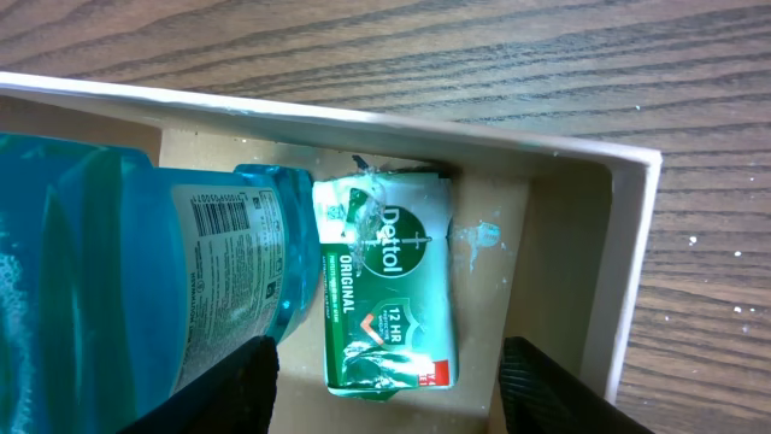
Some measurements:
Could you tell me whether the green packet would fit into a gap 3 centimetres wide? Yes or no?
no
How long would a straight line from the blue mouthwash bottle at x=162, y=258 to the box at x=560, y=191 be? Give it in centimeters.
11.9
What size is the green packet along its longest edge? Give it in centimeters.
8.8
